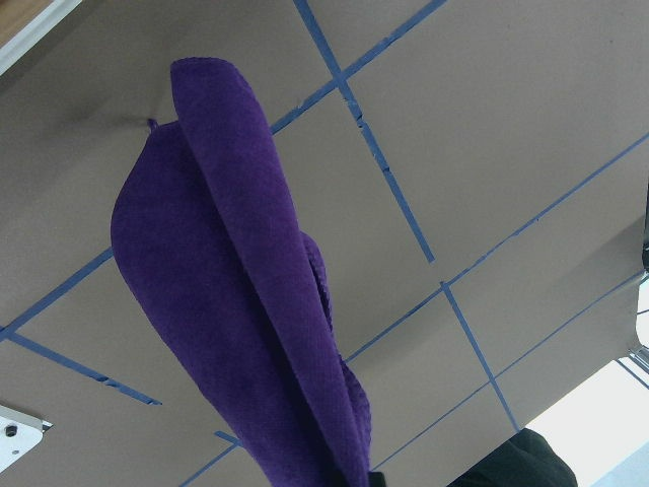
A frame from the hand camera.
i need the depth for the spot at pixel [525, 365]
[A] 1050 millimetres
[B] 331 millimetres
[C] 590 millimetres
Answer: A
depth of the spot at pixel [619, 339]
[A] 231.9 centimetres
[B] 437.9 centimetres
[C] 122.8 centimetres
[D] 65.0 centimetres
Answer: C
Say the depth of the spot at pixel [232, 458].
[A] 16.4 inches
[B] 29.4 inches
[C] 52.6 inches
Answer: B
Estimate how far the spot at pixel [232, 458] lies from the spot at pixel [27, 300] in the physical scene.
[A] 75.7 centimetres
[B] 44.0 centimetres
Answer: B
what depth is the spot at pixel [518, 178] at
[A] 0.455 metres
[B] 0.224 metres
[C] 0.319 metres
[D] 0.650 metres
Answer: D
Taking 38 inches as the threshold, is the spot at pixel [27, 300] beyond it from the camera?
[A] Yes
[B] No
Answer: B
